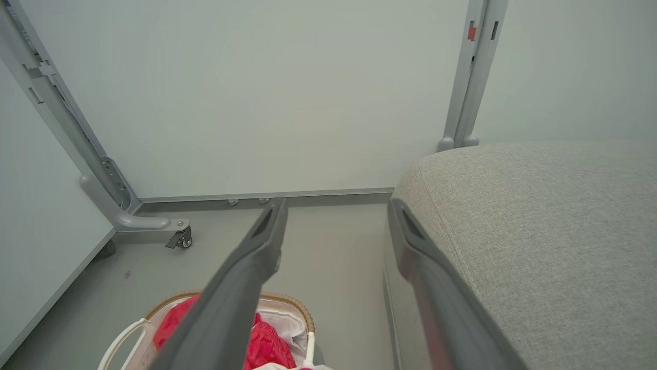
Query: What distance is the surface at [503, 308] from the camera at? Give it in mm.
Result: 208 mm
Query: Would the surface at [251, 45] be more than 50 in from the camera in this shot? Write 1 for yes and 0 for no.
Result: 0
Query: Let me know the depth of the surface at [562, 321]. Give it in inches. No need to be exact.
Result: 7 in
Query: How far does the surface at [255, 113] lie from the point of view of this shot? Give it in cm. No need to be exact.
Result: 67 cm
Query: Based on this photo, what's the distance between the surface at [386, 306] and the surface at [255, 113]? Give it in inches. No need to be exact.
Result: 23 in
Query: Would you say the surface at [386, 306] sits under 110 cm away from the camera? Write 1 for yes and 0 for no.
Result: 1
